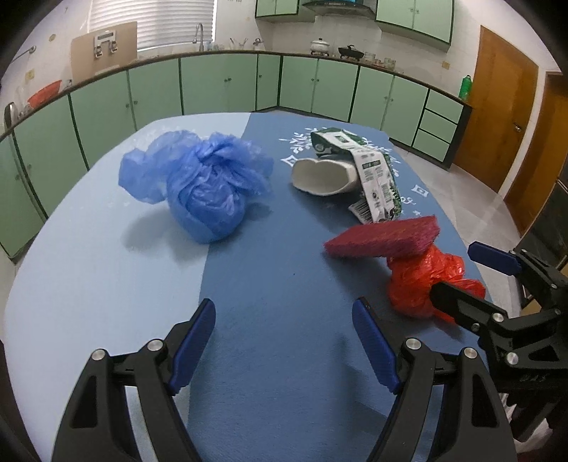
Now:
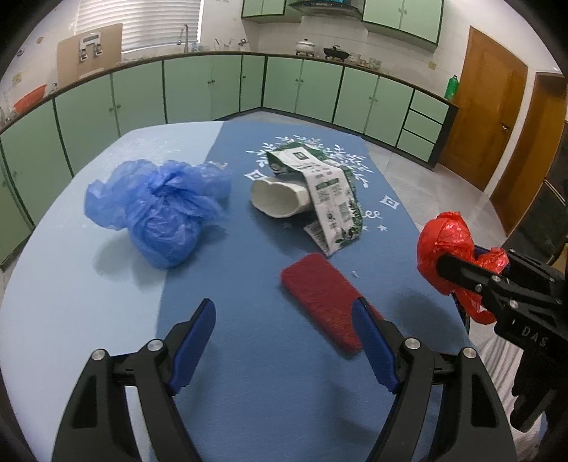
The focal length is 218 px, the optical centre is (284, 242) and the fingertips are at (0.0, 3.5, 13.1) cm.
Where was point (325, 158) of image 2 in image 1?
[363, 143]
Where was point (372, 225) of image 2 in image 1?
[407, 210]
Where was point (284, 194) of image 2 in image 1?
[332, 171]
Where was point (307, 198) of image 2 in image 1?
[355, 175]
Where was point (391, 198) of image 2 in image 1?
[420, 187]
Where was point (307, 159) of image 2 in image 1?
[347, 142]
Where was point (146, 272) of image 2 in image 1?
[184, 247]
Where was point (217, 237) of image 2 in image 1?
[261, 214]
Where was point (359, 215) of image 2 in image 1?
[398, 197]
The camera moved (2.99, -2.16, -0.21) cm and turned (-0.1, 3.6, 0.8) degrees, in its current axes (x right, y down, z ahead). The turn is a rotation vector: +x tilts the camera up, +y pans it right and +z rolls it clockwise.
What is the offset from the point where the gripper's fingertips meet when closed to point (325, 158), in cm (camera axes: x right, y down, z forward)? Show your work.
Match in image 1: (363, 143)
Lens distortion: too large to triangulate
Estimated depth ≈ 22.7 cm
Right of the camera ≈ 4.6 cm
Down from the camera ≈ -9.3 cm
From the fingertips = (right, down, depth) − fingertips = (4.6, -9.3, 22.7) − (0.0, 3.5, 13.1) = (4.6, -12.8, 9.6) cm
Between the fingers? no
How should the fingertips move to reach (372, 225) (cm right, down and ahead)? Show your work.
Match in image 1: (407, 210)
Lens distortion: too large to triangulate
Estimated depth ≈ 24.1 cm
Right of the camera ≈ 10.3 cm
Down from the camera ≈ -1.9 cm
From the fingertips = (right, down, depth) − fingertips = (10.3, -1.9, 24.1) − (0.0, 3.5, 13.1) = (10.3, -5.4, 11.0) cm
Between the fingers? no
